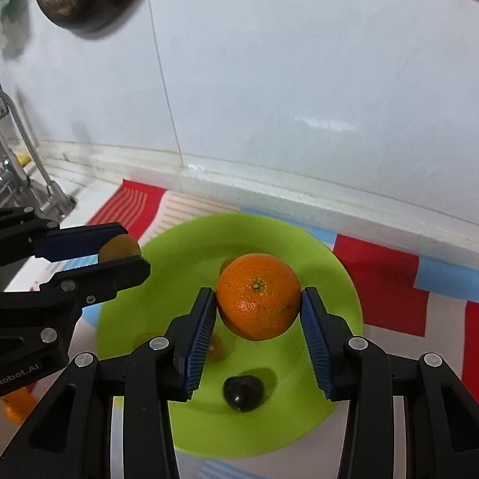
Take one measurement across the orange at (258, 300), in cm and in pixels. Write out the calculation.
Actual span ~ 3.9 cm
Edge pixels: (258, 253), (258, 340)
Span in pixels = 340 - 253 = 87 px
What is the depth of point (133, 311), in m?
0.203
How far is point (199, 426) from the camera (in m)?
0.136
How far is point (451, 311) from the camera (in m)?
0.186
